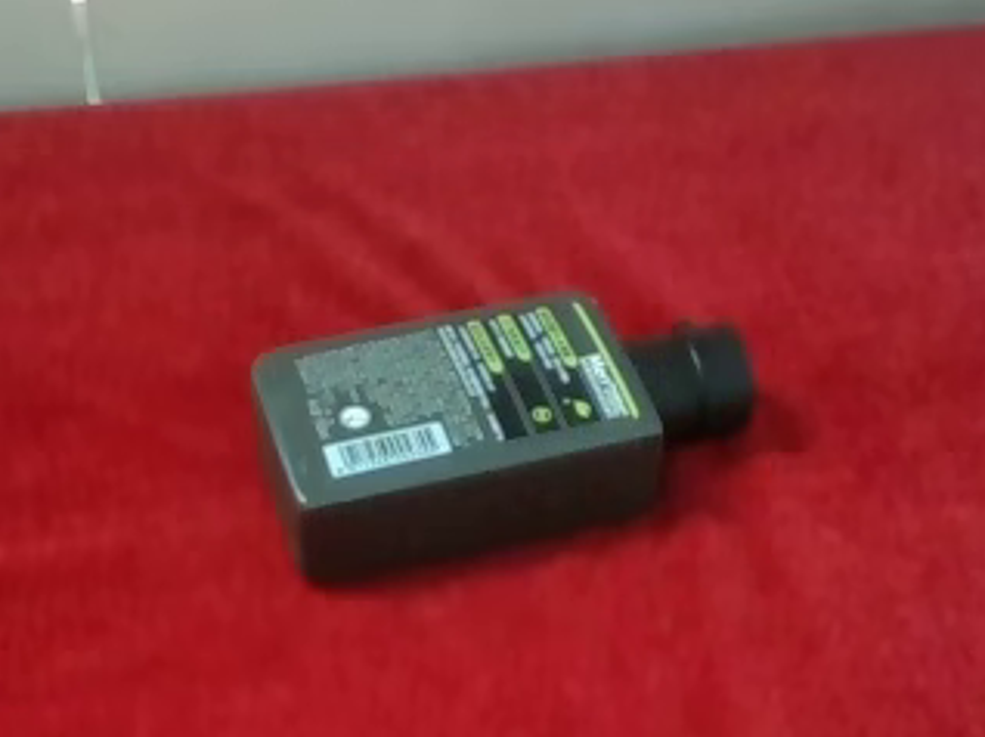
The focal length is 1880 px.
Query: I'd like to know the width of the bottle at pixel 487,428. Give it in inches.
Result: 2.7 in
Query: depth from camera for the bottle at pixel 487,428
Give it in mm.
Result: 498 mm
